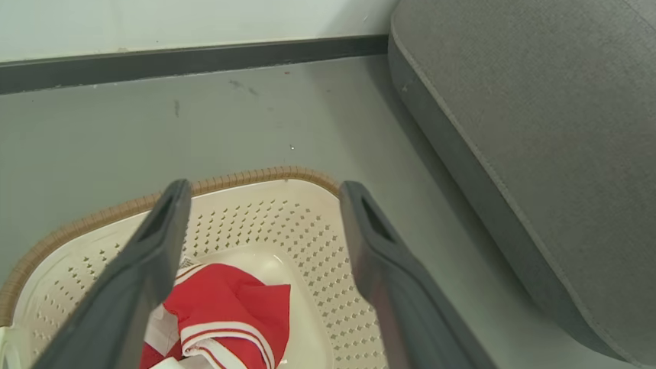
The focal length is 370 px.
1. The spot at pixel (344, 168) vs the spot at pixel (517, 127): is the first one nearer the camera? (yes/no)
No.
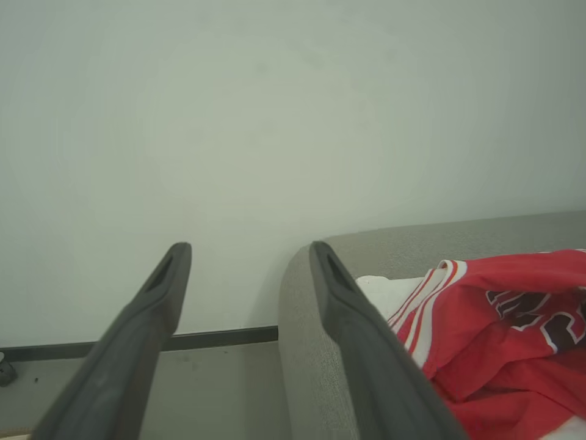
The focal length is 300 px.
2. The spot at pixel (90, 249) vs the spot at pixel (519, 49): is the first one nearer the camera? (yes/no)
No.
